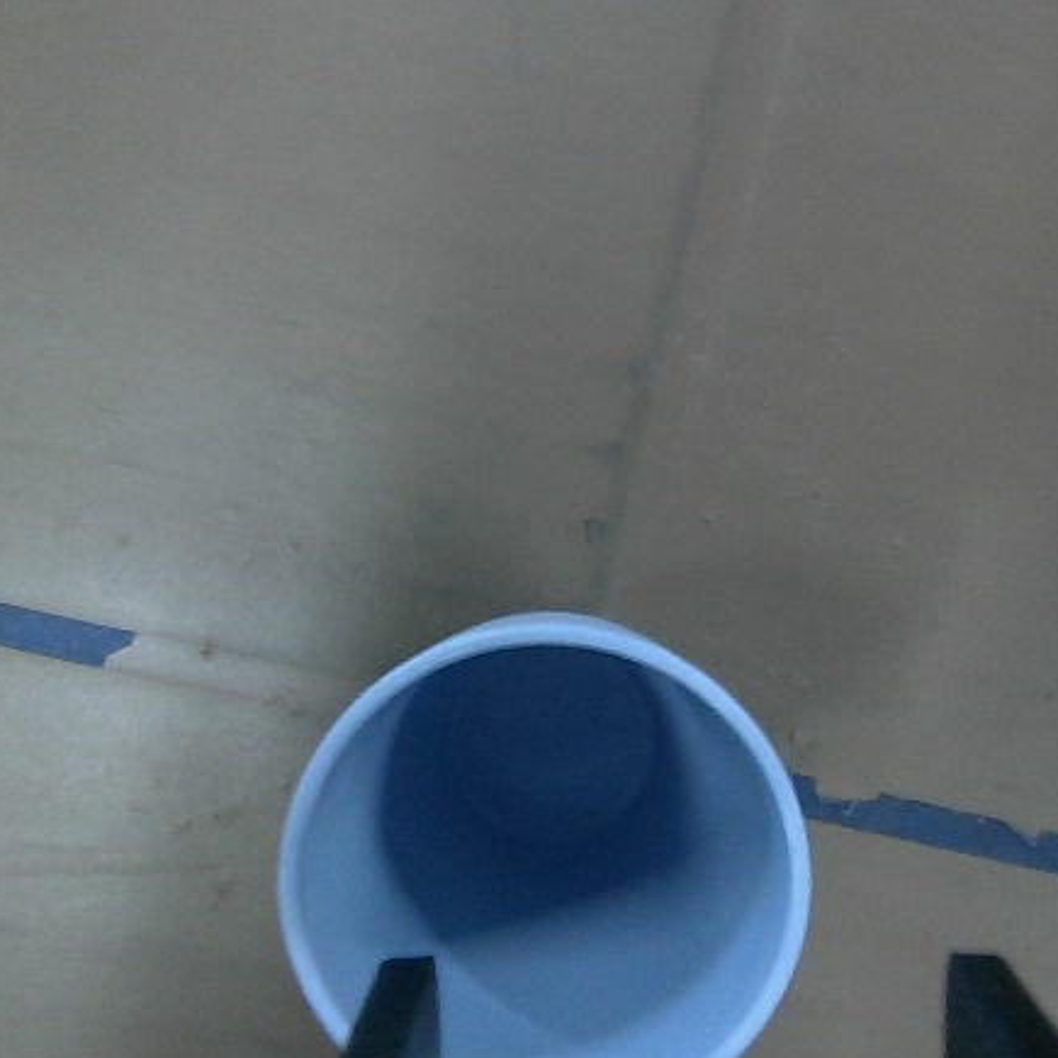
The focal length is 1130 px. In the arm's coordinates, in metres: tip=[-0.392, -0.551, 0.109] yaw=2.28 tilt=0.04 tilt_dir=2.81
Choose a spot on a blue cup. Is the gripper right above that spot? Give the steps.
Blue cup: pixel (546, 811)
Where the gripper would land: (656, 803)
Offset right in the picture ≈ -0.025 m
Offset up in the picture ≈ -0.006 m
Picture right, in the arm's axes = (cos(yaw), sin(yaw)) = (cos(2.28), sin(2.28)) = (-0.651, 0.759)
Picture up, in the arm's axes = (-sin(yaw), cos(yaw)) = (-0.759, -0.651)
Move = offset right × picture right + offset up × picture up = -0.025 × (-0.651, 0.759) + (-0.006) × (-0.759, -0.651) = (0.021, -0.015) m
New position = tip + move = (-0.392, -0.551) + (0.021, -0.015) = (-0.371, -0.566) m
Length of the move = √(0.021² + (-0.015)²) = 0.026 m
Lined up (within 0.02 m)? 0.026 ≥ 0.02, so no
